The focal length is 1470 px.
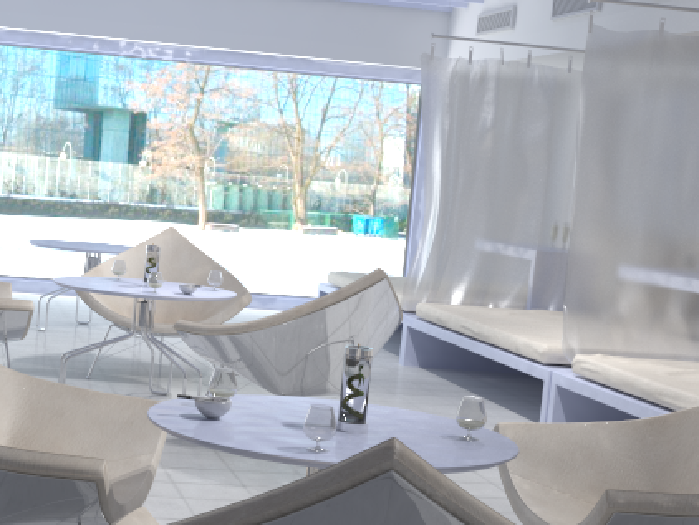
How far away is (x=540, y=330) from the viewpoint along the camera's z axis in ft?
25.0

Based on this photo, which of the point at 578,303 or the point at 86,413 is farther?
the point at 578,303

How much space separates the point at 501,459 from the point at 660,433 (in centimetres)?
107

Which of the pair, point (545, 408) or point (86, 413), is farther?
point (545, 408)

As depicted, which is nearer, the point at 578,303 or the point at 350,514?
the point at 350,514

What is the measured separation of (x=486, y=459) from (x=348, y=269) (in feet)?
34.5

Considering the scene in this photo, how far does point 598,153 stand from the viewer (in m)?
6.76

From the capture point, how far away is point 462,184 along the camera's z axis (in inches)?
353

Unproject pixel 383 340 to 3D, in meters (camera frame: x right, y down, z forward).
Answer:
(0.13, 0.32, 5.99)

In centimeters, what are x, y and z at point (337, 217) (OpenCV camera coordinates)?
(-12, -41, 1352)

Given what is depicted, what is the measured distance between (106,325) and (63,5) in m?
2.82

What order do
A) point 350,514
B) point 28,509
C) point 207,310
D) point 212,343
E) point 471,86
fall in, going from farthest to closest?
point 471,86 > point 207,310 > point 212,343 > point 28,509 > point 350,514

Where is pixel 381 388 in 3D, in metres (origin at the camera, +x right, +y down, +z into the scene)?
(0.17, 0.67, 7.84)

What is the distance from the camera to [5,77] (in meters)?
12.6

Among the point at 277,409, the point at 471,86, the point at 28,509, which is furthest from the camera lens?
the point at 471,86

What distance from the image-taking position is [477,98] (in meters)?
8.94

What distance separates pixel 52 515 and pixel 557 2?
23.7 ft

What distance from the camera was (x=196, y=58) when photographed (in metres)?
11.4

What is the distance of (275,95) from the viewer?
1327 centimetres

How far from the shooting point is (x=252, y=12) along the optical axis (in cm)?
1137

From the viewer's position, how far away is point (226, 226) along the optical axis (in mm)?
13254

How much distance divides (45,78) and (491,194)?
5.26m

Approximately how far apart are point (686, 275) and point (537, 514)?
351 cm
